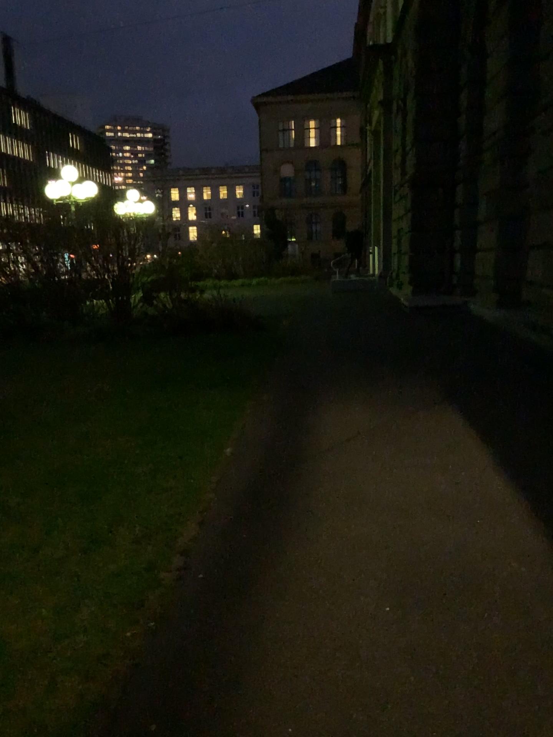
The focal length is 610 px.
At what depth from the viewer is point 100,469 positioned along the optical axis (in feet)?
13.5

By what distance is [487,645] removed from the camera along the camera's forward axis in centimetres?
223

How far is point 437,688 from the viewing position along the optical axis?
2.04m

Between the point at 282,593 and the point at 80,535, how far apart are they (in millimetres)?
1192

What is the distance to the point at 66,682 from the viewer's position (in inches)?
83.3

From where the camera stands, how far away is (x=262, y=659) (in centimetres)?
222

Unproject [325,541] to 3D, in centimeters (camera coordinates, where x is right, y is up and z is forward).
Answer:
(25, -91, 306)

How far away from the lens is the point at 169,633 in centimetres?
239

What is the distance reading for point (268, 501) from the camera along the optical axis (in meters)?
3.58

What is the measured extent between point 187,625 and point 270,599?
0.37 m

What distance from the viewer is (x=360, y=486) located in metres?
3.72

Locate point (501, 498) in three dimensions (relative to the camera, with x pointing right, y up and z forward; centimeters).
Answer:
(129, -78, 348)

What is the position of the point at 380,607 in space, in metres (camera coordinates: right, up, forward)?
(0.43, -1.00, 2.48)

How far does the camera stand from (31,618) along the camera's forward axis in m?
2.47

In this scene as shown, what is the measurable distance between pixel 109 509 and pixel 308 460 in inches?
53.9

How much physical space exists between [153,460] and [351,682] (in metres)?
2.48

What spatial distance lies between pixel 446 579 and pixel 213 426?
2.67 m
